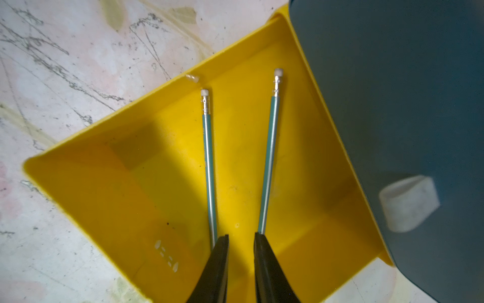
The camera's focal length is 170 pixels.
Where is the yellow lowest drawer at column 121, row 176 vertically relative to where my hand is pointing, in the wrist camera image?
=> 10 millimeters up.
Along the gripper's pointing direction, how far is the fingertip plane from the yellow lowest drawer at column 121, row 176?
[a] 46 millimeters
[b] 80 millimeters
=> a
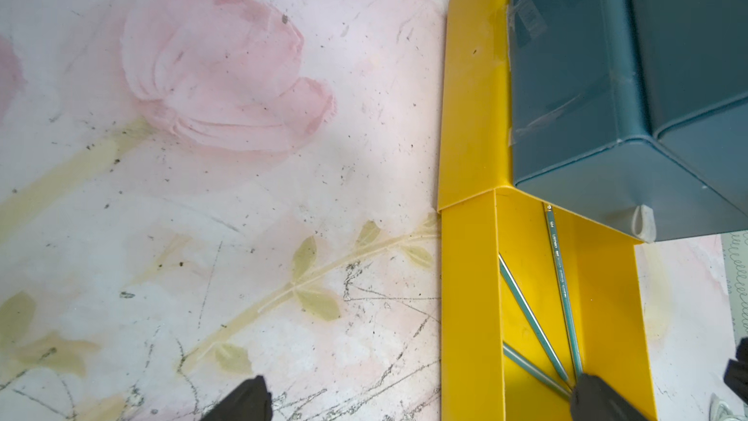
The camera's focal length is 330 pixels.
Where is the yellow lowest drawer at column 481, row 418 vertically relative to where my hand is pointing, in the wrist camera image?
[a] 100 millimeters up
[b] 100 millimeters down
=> b
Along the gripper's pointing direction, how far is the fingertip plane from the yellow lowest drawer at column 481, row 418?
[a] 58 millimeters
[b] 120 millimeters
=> a
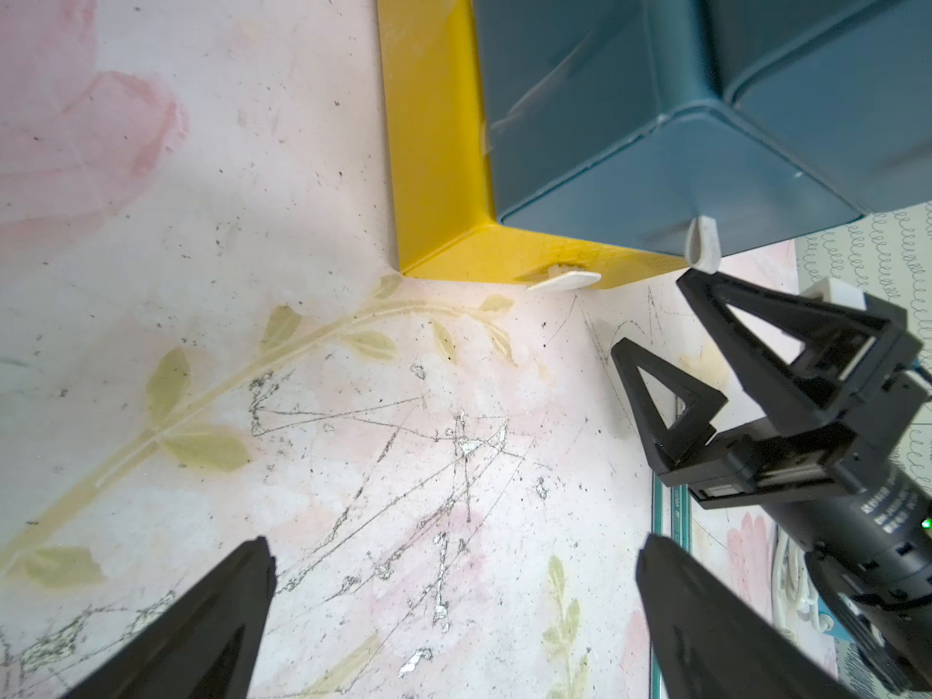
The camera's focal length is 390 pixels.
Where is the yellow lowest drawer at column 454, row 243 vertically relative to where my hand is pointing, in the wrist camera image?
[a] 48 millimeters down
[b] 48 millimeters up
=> b
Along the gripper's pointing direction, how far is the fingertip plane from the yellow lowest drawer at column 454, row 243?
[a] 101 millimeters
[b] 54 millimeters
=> a
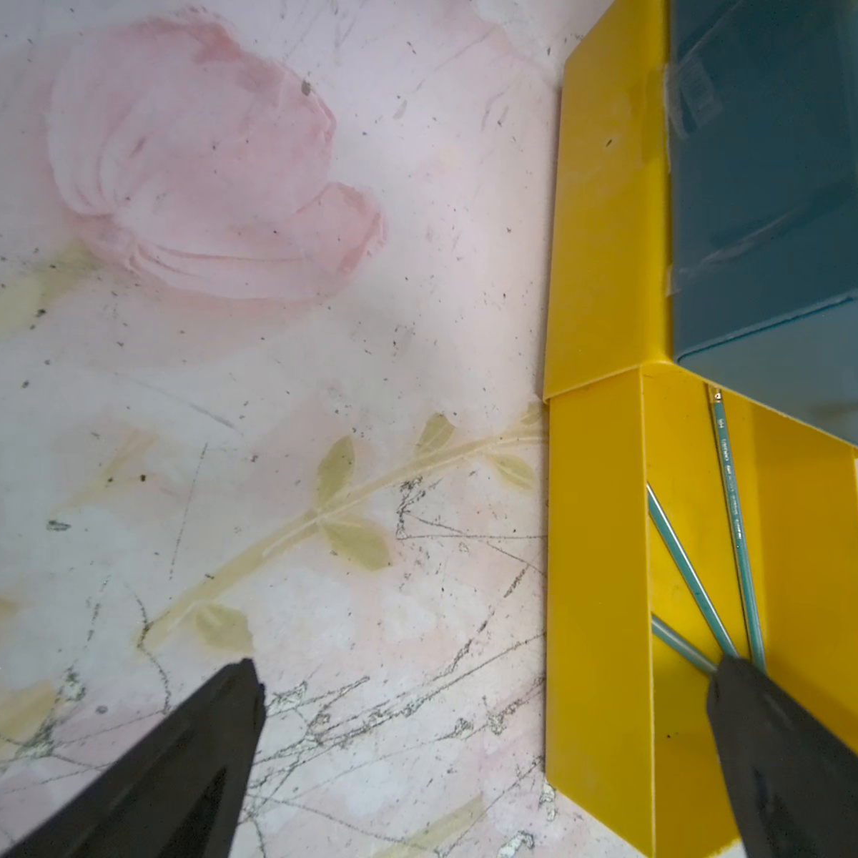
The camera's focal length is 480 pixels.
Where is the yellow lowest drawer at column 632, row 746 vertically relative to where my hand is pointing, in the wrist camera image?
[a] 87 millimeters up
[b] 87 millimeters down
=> b
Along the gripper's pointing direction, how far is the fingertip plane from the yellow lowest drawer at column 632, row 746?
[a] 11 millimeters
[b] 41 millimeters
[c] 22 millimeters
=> b
